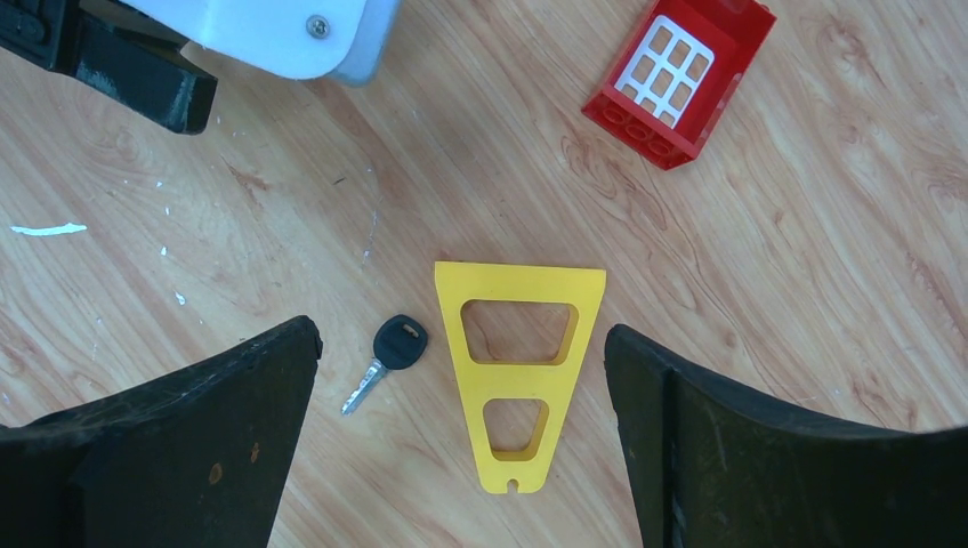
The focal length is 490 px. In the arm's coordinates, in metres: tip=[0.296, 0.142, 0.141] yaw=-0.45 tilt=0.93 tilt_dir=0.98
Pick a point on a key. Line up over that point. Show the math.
Key: at (401, 336)
Where the gripper would land: (429, 312)
Error right in the image: about -0.015 m
Error up in the image: about -0.013 m
Image right, in the arm's axes = (cos(yaw), sin(yaw)) = (cos(-0.45), sin(-0.45)) = (0.900, -0.435)
Image up, in the arm's axes = (-sin(yaw), cos(yaw)) = (0.435, 0.900)
Move = error right * image right + error up * image up = -0.015 * (0.900, -0.435) + (-0.013) * (0.435, 0.900) = (-0.019, -0.005) m
Target = tip + move = (0.296, 0.142) + (-0.019, -0.005) = (0.277, 0.137) m
Distance to move = sqrt((-0.019)^2 + (-0.005)^2) = 0.01965 m
Lined up before moving (within 0.02 m)? 0.01965 < 0.02, so yes
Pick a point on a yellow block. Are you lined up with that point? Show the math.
Yellow block: at (468, 280)
Where the gripper would land: (429, 312)
Error right in the image: about 0.020 m
Error up in the image: about 0.018 m
Image right, in the arm's axes = (cos(yaw), sin(yaw)) = (cos(-0.45), sin(-0.45)) = (0.900, -0.435)
Image up, in the arm's axes = (-sin(yaw), cos(yaw)) = (0.435, 0.900)
Move = error right * image right + error up * image up = 0.020 * (0.900, -0.435) + 0.018 * (0.435, 0.900) = (0.026, 0.007) m
Target = tip + move = (0.296, 0.142) + (0.026, 0.007) = (0.322, 0.149) m
Distance to move = sqrt(0.026^2 + 0.007^2) = 0.027 m
Lined up (within 0.02 m)? 0.027 >= 0.02, so no
